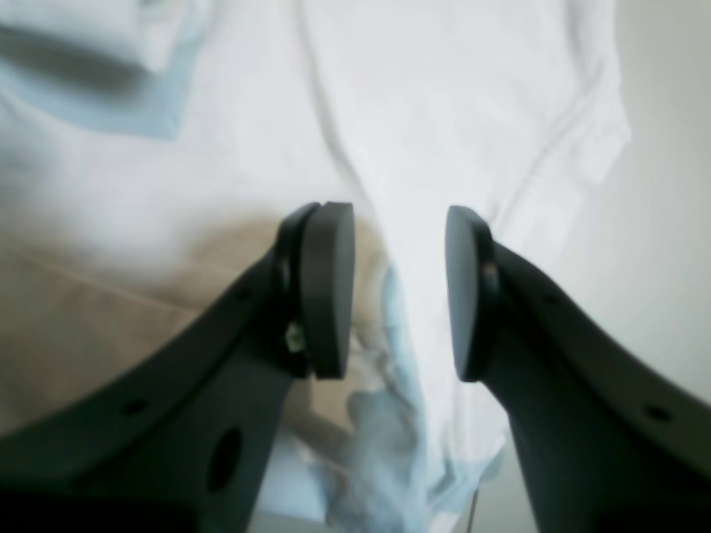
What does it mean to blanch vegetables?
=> Boil briefly, then chill quickly.
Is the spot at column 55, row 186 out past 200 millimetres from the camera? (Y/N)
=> N.
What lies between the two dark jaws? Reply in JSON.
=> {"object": "crumpled cloth"}
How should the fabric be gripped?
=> Gently, by a pinched fold.
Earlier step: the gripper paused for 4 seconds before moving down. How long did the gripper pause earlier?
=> 4 seconds
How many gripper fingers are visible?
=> There are two gripper fingers.
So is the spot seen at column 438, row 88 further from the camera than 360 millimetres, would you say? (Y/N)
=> N.
